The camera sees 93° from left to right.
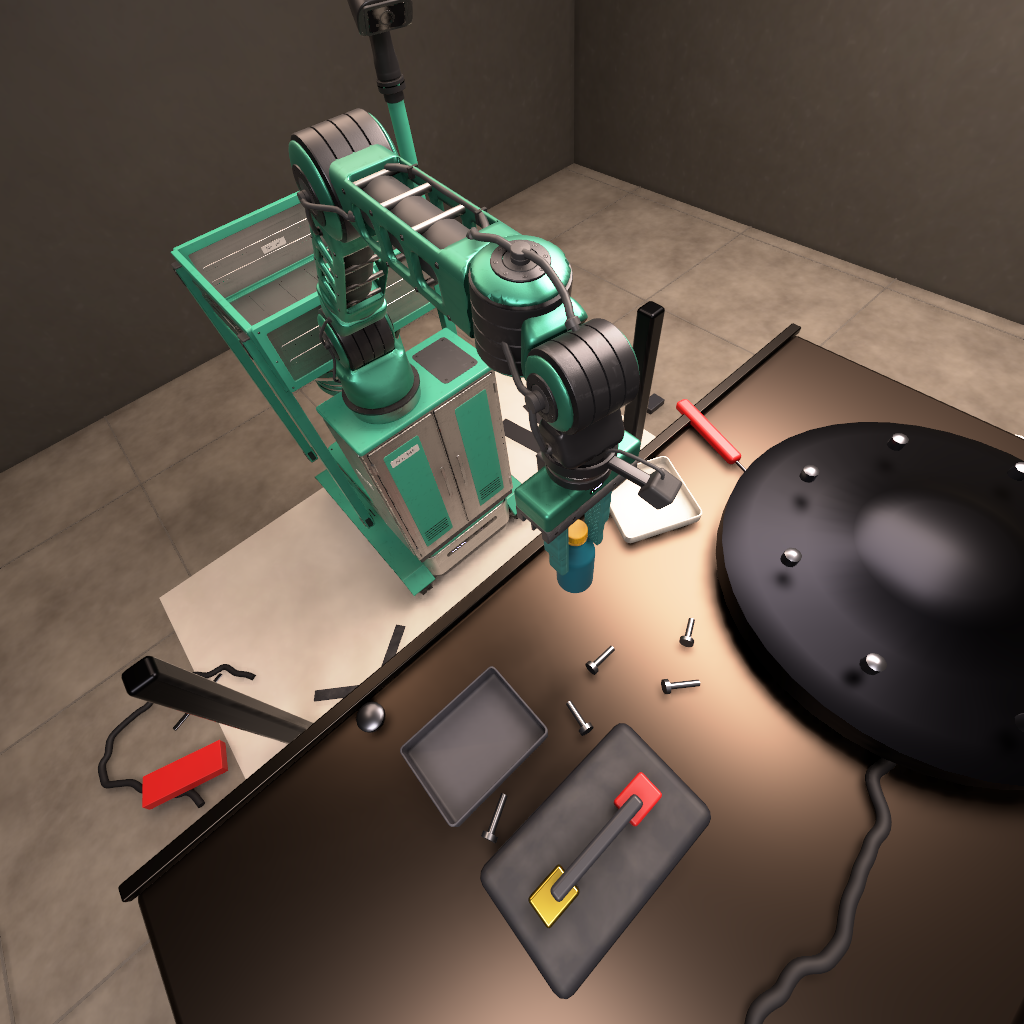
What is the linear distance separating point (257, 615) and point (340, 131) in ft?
5.320

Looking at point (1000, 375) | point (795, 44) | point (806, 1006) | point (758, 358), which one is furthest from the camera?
point (795, 44)

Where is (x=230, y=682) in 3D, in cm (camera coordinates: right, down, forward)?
(-93.1, 56.4, 161.3)

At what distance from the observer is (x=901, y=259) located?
2.323m

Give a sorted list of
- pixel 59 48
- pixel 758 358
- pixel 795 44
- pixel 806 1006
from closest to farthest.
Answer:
1. pixel 806 1006
2. pixel 758 358
3. pixel 59 48
4. pixel 795 44

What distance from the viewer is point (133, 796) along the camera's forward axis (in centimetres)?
145.8

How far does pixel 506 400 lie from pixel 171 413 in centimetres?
165.8

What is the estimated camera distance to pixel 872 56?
1986mm

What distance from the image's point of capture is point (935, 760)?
60.9 cm

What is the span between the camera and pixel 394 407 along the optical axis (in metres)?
1.076

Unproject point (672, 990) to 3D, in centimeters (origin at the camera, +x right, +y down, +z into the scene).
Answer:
(18.7, 55.7, 56.7)

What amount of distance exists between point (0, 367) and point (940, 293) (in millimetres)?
4204

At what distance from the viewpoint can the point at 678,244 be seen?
8.984 ft

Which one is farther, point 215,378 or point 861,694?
point 215,378

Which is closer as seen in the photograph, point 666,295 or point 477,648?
point 477,648

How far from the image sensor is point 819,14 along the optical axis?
2.029 metres

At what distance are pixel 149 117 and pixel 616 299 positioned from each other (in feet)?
6.913

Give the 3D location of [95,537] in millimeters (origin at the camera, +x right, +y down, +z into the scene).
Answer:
(-1722, 105, 2015)

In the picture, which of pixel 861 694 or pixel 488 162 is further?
pixel 488 162

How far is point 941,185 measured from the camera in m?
2.062

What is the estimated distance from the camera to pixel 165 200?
6.877 ft

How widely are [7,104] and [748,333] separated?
2.959 m

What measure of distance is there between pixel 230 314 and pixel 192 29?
1.769 m
